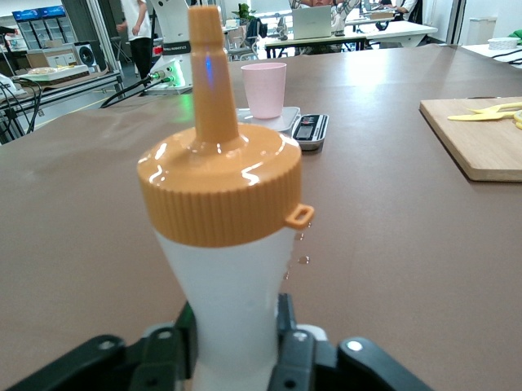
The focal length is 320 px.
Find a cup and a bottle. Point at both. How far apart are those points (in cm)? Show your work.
Cup: at (263, 77), depth ≈ 50.1 cm
Bottle: at (220, 182), depth ≈ 8.4 cm
Gap across the image ≈ 18.7 cm
Depth gap = 50.1 − 8.4 = 41.7 cm
Distance = √(gap across the image² + depth gap²) = √(18.7² + 41.7²) = 45.7 cm
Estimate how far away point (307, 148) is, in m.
0.497
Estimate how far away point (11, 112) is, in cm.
131.7
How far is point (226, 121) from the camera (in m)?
0.095
